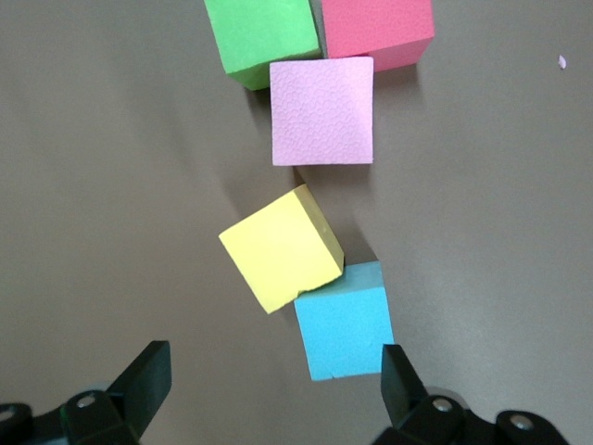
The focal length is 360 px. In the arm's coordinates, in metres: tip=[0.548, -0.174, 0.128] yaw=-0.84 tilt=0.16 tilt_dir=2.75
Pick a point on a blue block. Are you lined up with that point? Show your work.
Blue block: pixel (343, 320)
Spot straight below the gripper: (299, 304)
Error right in the image ~ 0.028 m
Error up in the image ~ -0.009 m
Image right, in the arm's axes = (cos(yaw), sin(yaw)) = (cos(-0.84), sin(-0.84)) = (0.667, -0.745)
Image up, in the arm's axes = (-sin(yaw), cos(yaw)) = (0.745, 0.667)
Move = error right * image right + error up * image up = 0.028 * (0.667, -0.745) + (-0.009) * (0.745, 0.667) = (0.012, -0.027) m
New position = tip + move = (0.548, -0.174) + (0.012, -0.027) = (0.560, -0.201) m
Length of the move = sqrt(0.012**2 + (-0.027)**2) = 0.030 m
Lined up (within 0.02 m)? 0.030 >= 0.02, so no
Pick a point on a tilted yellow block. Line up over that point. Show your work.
Tilted yellow block: pixel (281, 248)
Spot straight below the gripper: (299, 304)
Error right in the image ~ -0.011 m
Error up in the image ~ 0.037 m
Image right, in the arm's axes = (cos(yaw), sin(yaw)) = (cos(-0.84), sin(-0.84)) = (0.667, -0.745)
Image up, in the arm's axes = (-sin(yaw), cos(yaw)) = (0.745, 0.667)
Move = error right * image right + error up * image up = -0.011 * (0.667, -0.745) + 0.037 * (0.745, 0.667) = (0.020, 0.033) m
New position = tip + move = (0.548, -0.174) + (0.020, 0.033) = (0.568, -0.141) m
Length of the move = sqrt(0.020**2 + 0.033**2) = 0.039 m
Lined up before moving (within 0.02 m)? 0.039 >= 0.02, so no
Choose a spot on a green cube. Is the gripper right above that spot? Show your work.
Green cube: pixel (258, 37)
Spot straight below the gripper: (299, 304)
Error right in the image ~ -0.022 m
Error up in the image ~ 0.165 m
Image right, in the arm's axes = (cos(yaw), sin(yaw)) = (cos(-0.84), sin(-0.84)) = (0.667, -0.745)
Image up, in the arm's axes = (-sin(yaw), cos(yaw)) = (0.745, 0.667)
Move = error right * image right + error up * image up = -0.022 * (0.667, -0.745) + 0.165 * (0.745, 0.667) = (0.108, 0.126) m
New position = tip + move = (0.548, -0.174) + (0.108, 0.126) = (0.656, -0.048) m
Length of the move = sqrt(0.108**2 + 0.126**2) = 0.166 m
Lined up (within 0.02 m)? 0.166 >= 0.02, so no
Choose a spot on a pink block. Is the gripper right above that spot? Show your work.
Pink block: pixel (323, 111)
Spot straight below the gripper: (299, 304)
Error right in the image ~ 0.017 m
Error up in the image ~ 0.121 m
Image right, in the arm's axes = (cos(yaw), sin(yaw)) = (cos(-0.84), sin(-0.84)) = (0.667, -0.745)
Image up, in the arm's axes = (-sin(yaw), cos(yaw)) = (0.745, 0.667)
Move = error right * image right + error up * image up = 0.017 * (0.667, -0.745) + 0.121 * (0.745, 0.667) = (0.101, 0.068) m
New position = tip + move = (0.548, -0.174) + (0.101, 0.068) = (0.649, -0.106) m
Length of the move = sqrt(0.101**2 + 0.068**2) = 0.122 m
Lined up (within 0.02 m)? 0.122 >= 0.02, so no
